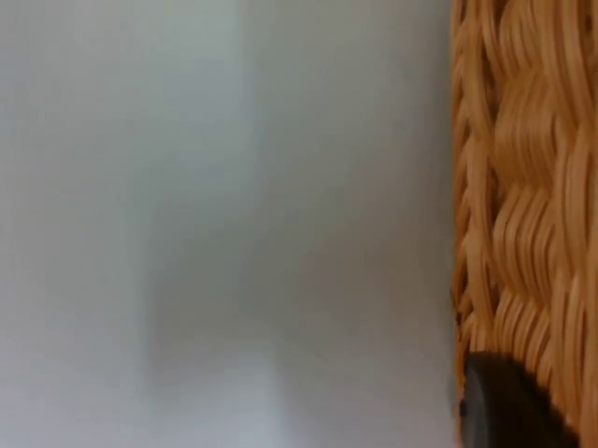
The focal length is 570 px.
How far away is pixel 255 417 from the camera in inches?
5.71

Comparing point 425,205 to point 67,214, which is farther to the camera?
point 425,205

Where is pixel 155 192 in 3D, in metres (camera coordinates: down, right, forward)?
(-0.009, -0.033, 0.130)

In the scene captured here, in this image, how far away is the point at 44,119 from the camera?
12.0 centimetres

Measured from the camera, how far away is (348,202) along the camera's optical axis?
14.6 centimetres

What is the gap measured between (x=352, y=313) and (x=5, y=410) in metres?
0.083

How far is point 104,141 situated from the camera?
12.5 centimetres

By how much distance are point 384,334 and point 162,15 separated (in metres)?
0.097

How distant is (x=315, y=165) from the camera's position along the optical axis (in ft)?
0.467

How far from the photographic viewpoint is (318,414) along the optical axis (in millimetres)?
152

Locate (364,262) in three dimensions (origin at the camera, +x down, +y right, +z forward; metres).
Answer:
(0.008, 0.016, 0.151)

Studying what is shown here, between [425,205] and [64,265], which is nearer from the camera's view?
[64,265]

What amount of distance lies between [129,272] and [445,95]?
0.307 feet

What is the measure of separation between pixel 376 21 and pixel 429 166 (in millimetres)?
40

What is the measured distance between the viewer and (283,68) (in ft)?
0.452

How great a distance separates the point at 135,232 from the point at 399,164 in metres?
0.069

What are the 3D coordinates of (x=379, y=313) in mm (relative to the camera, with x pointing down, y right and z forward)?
(21, 21, 155)

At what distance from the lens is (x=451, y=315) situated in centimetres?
16.2

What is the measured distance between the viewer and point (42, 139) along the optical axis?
12.0 centimetres

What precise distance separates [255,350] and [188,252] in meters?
0.030

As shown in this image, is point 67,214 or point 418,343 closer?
point 67,214
